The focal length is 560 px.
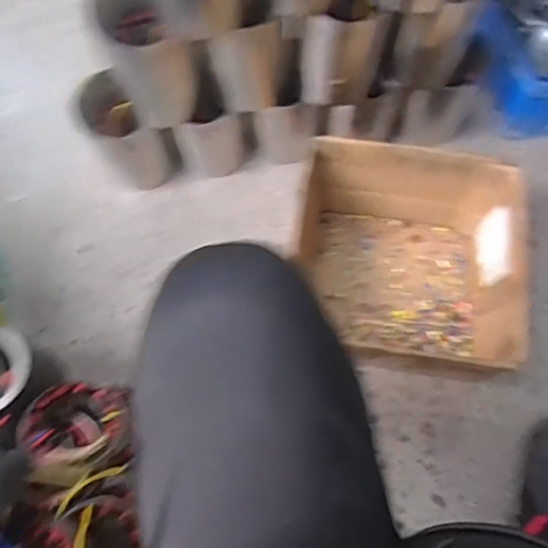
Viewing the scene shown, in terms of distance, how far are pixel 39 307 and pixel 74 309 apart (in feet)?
0.167

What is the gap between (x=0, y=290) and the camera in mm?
866

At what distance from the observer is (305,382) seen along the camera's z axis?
37.1 cm

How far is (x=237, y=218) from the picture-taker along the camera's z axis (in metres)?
0.895

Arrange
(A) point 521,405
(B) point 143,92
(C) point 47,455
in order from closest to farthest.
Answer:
(C) point 47,455, (B) point 143,92, (A) point 521,405

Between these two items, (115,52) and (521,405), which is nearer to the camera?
(115,52)

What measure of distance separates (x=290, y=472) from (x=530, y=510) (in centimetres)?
52.4

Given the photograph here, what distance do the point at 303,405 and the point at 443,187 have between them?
1.819 ft

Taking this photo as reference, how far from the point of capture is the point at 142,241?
89.6cm

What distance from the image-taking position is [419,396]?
0.818m

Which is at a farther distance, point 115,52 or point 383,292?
point 383,292

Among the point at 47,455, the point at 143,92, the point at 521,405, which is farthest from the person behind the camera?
the point at 521,405

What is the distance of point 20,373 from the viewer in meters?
0.701

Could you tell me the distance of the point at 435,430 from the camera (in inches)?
31.38

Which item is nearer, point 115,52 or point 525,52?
point 115,52

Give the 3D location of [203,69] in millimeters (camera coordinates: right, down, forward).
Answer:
(-91, -265, 731)

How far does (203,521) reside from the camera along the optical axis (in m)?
0.349

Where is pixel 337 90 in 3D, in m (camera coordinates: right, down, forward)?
(0.089, -0.259, 0.796)

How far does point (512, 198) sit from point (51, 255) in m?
0.702

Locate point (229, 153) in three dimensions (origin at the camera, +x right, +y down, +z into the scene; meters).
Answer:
(-0.072, -0.195, 0.916)

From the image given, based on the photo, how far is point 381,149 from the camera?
0.783m

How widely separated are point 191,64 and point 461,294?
512 millimetres

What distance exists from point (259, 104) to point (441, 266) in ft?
1.199
